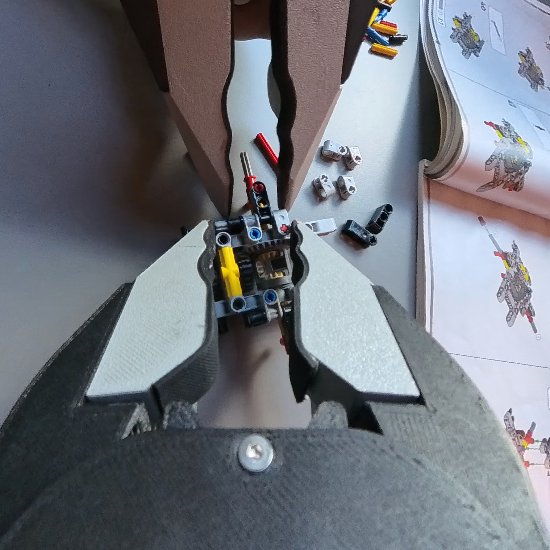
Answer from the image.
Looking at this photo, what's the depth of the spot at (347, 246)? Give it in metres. Roughly 0.195 metres.
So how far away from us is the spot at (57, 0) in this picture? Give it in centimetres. Roughly 14.2 centimetres.
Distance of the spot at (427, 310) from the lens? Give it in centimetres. Roughly 20.5 centimetres.
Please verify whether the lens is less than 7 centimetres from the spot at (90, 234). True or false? False.
